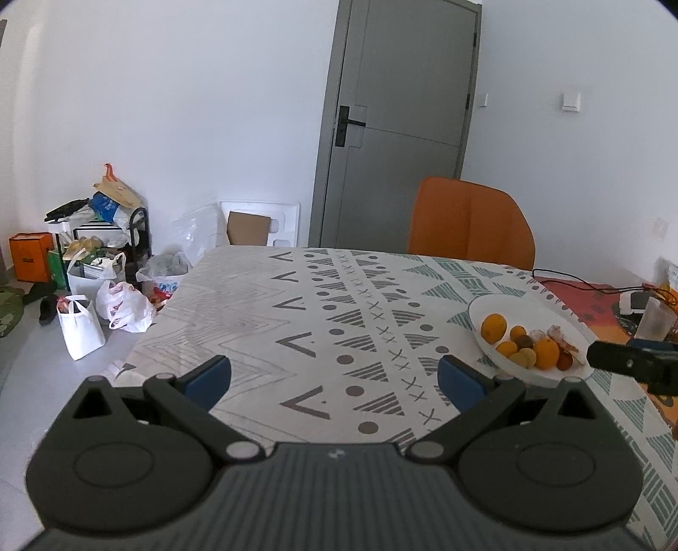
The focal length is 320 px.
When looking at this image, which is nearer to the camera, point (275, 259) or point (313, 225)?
point (275, 259)

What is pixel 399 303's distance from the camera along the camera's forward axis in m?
0.449

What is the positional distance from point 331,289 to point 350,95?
1.475 metres

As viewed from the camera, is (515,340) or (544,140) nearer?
(515,340)

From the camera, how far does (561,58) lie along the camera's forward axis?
827mm

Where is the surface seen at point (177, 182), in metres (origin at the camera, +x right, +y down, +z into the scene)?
(-0.920, -0.583, 1.588)

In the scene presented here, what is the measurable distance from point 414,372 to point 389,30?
185.1 cm

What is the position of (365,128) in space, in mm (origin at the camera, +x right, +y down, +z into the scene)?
(157, -870, 1613)

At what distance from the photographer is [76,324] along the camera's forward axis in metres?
1.011

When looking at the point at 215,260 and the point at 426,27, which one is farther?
the point at 426,27

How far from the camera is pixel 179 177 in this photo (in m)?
1.576

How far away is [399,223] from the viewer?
1.896 meters

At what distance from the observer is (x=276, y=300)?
0.429 meters

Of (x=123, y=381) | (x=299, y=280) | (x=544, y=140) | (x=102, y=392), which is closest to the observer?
(x=102, y=392)

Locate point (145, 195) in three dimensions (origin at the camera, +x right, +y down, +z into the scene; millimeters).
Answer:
(-1144, -528, 1580)

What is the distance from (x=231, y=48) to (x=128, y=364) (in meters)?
1.737

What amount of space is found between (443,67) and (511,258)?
133.2 cm

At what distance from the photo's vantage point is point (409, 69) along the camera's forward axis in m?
1.471

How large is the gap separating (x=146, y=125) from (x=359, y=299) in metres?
1.734

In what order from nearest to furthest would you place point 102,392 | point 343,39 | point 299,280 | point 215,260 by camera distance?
point 102,392 → point 299,280 → point 215,260 → point 343,39

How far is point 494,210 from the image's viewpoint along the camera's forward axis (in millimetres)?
928

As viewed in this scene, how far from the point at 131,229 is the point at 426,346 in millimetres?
1686

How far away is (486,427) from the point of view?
6.6cm
